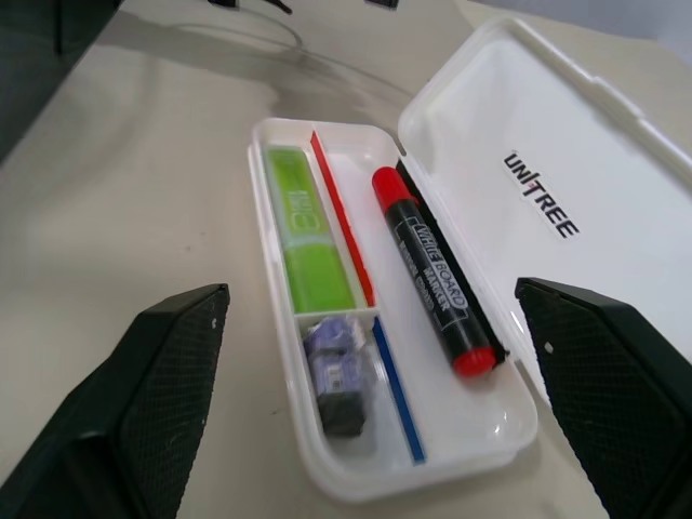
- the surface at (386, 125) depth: 30.3 centimetres
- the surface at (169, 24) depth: 32.6 centimetres
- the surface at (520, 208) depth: 19.2 centimetres
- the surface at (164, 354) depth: 6.9 centimetres
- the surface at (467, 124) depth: 22.5 centimetres
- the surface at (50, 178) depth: 19.9 centimetres
